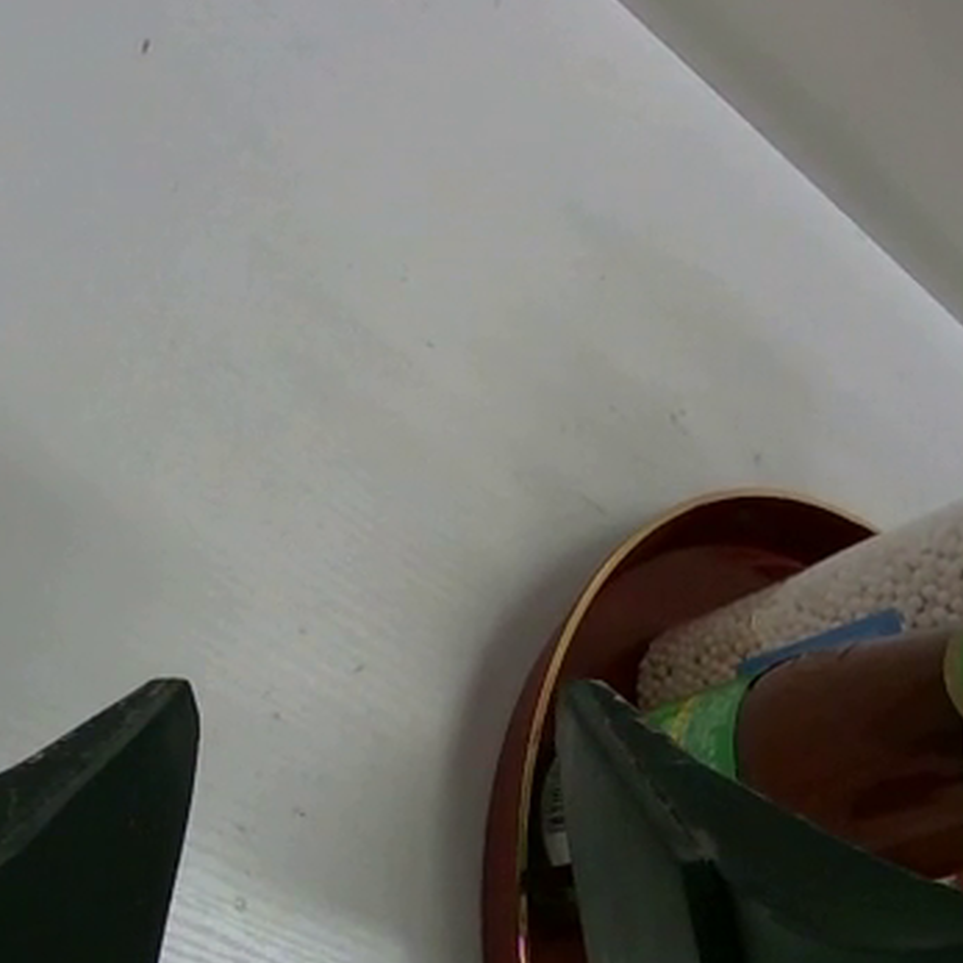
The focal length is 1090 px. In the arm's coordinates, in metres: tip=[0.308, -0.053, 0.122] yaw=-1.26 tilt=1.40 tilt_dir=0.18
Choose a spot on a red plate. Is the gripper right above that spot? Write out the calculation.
Red plate: pixel (720, 548)
Where the gripper would land: (96, 856)
Offset right in the image ≈ 0.197 m
Offset up in the image ≈ 0.127 m
Image right, in the arm's axes = (cos(yaw), sin(yaw)) = (cos(-1.26), sin(-1.26)) = (0.306, -0.952)
Image up, in the arm's axes = (-sin(yaw), cos(yaw)) = (0.952, 0.306)
Move = offset right × image right + offset up × image up = 0.197 × (0.306, -0.952) + 0.127 × (0.952, 0.306) = (0.181, -0.149) m
Target = tip + move = (0.308, -0.053) + (0.181, -0.149) = (0.489, -0.202) m
Distance to move = √(0.181² + (-0.149)²) = 0.234 m
Lined up (within 0.02 m)? 0.234 ≥ 0.02, so no
